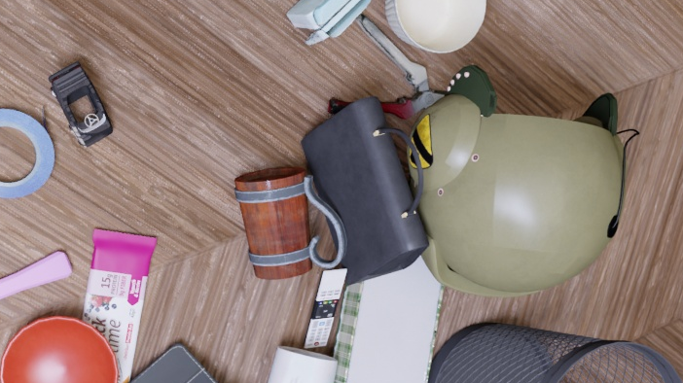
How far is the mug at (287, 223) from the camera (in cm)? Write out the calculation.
Edge pixels: (275, 168), (299, 275)
Physical span ≈ 12.2 cm
Span in pixels = √((299 - 275)² + (275 - 168)²) = 110 px
Focal length ≈ 890 px
Depth = focal length · physical span / span in pixels = 890 · 12.2 / 110 = 98.7 cm
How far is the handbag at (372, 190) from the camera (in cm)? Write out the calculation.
Edge pixels: (343, 107), (400, 270)
Physical span ≈ 18.1 cm
Span in pixels = √((400 - 343)² + (270 - 107)²) = 173 px
Depth = focal length · physical span / span in pixels = 890 · 18.1 / 173 = 93.1 cm
